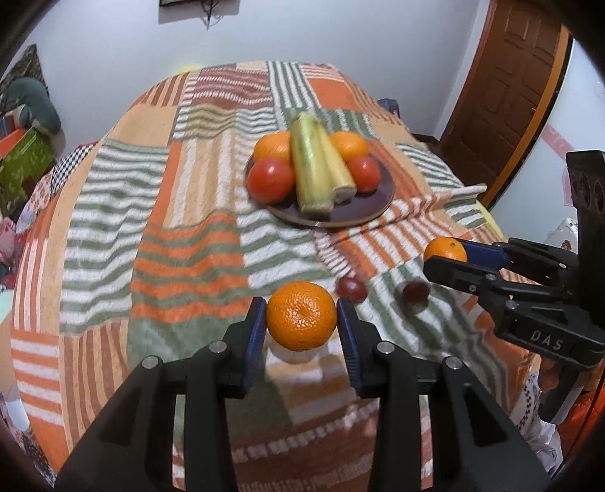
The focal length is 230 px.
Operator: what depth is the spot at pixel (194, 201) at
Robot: 0.26 metres, roughly.
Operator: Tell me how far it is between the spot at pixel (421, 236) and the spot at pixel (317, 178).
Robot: It comes to 0.14 metres.
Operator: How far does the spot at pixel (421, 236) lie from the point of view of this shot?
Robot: I'd estimate 0.25 metres.
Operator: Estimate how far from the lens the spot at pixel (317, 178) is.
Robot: It's roughly 0.22 metres from the lens.
